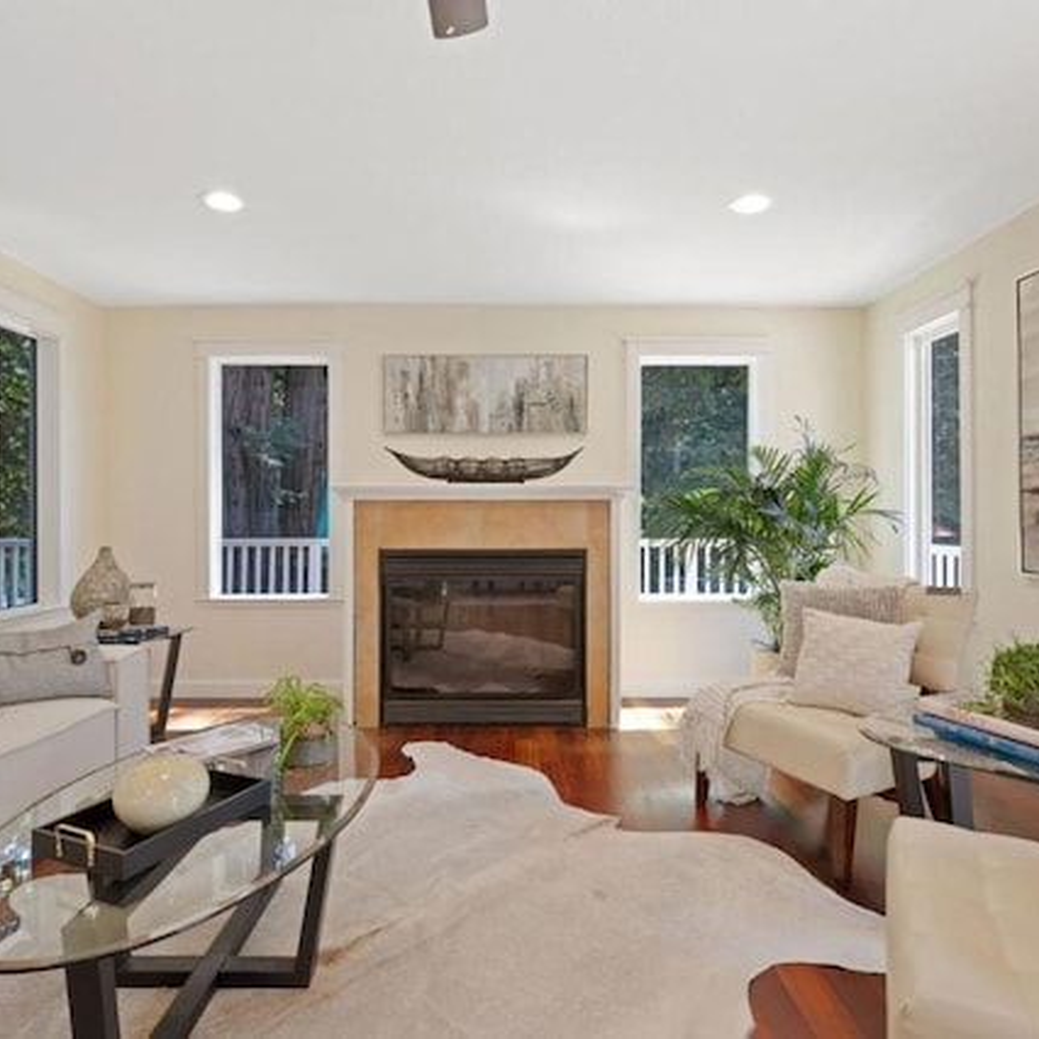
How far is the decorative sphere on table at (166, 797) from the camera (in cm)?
165.1
